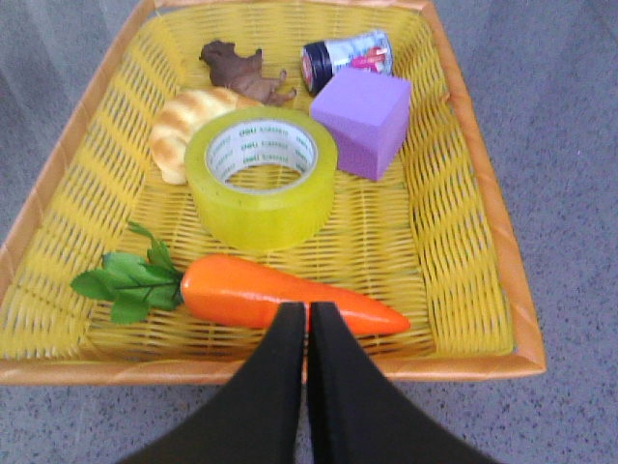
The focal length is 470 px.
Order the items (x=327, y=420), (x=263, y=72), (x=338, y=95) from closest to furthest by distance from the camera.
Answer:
(x=327, y=420) → (x=338, y=95) → (x=263, y=72)

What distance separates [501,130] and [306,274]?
0.238m

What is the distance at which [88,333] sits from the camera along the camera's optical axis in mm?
287

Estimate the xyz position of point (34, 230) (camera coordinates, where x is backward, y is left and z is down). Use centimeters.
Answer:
(-27.3, 15.5, 0.6)

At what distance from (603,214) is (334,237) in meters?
0.213

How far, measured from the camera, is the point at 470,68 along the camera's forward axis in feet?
1.619

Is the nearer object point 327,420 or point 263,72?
point 327,420

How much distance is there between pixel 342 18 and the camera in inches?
18.27

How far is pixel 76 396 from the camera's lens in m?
0.285

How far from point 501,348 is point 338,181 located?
0.194 meters

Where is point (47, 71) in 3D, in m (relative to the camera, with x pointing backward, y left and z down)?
(-0.484, 0.260, -0.151)

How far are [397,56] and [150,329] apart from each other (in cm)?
33.8

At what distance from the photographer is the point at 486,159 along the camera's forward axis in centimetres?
31.5

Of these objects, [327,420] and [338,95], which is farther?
[338,95]

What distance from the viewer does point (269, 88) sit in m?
0.435

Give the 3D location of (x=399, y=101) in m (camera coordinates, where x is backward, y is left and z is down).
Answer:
(-0.357, -0.070, -0.089)

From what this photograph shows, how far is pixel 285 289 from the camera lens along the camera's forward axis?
28.4 cm

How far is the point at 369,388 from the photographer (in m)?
0.076

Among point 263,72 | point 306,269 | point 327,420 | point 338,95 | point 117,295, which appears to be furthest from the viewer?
point 263,72

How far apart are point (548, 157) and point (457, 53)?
0.537ft

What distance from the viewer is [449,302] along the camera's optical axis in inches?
11.37

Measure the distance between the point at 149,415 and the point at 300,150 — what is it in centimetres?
20.8

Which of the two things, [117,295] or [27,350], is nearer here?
[27,350]
